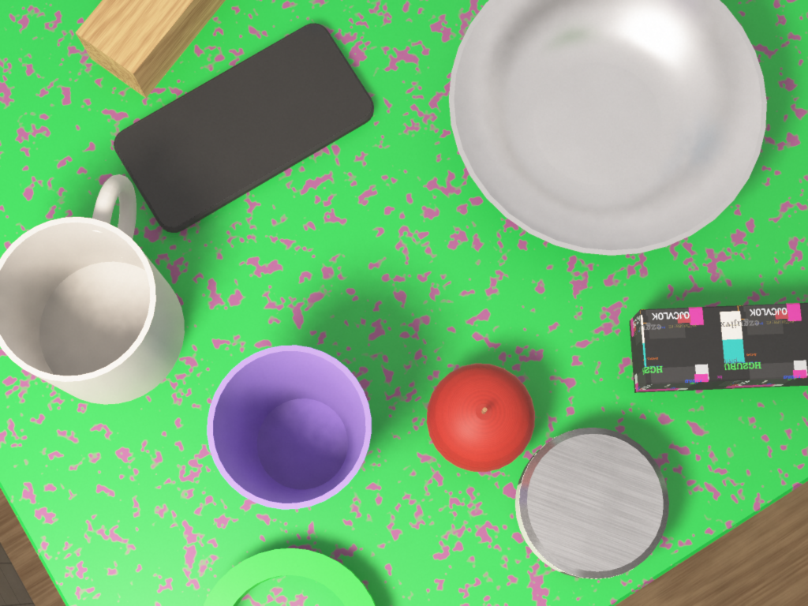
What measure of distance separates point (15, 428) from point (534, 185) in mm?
344

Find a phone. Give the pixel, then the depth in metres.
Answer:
(243,127), 0.829 metres

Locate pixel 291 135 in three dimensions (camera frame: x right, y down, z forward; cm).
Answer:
(-6.9, -10.3, 82.8)

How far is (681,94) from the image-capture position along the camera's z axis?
0.836m

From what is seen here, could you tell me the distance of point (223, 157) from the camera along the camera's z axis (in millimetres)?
825

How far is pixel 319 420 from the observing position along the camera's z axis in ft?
2.618

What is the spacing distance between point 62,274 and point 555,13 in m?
0.341

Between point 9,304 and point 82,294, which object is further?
point 82,294

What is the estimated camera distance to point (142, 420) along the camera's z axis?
2.630ft

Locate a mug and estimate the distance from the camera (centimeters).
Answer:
(90, 304), 81.1 centimeters

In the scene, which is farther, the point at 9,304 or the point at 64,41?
the point at 64,41

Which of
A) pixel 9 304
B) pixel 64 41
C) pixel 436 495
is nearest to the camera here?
pixel 9 304

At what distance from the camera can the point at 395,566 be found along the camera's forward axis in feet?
2.578

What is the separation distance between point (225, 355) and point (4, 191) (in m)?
0.172

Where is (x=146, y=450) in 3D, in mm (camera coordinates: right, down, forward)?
(-153, 88, 798)

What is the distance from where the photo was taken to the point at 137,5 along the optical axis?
808mm

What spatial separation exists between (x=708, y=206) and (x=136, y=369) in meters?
0.344

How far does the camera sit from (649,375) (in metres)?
0.769

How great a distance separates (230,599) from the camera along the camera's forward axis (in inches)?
29.85
